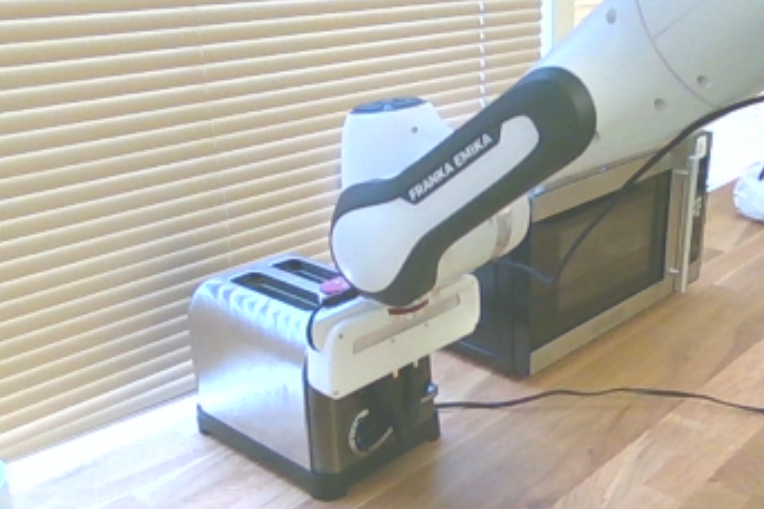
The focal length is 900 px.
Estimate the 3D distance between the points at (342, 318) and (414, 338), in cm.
9.2
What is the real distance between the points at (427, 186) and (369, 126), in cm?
15.3
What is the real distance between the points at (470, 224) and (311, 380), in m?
0.28
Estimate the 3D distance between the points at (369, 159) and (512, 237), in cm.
13.7
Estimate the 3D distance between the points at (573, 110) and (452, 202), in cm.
11.1
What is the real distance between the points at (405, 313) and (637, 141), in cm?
32.8
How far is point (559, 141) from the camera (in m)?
0.57
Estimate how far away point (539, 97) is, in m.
0.57
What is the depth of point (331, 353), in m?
0.81
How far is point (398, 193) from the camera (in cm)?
64.5
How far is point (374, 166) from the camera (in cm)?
76.0
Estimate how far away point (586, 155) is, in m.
0.59
